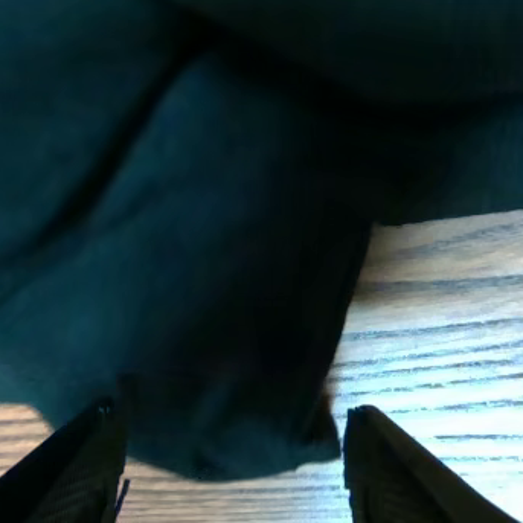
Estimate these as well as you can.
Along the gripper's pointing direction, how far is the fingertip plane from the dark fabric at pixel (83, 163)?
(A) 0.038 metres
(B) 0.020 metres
A
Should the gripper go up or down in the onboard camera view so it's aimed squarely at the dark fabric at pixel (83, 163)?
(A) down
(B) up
B
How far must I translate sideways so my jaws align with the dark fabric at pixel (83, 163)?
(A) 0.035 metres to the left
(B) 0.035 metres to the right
A
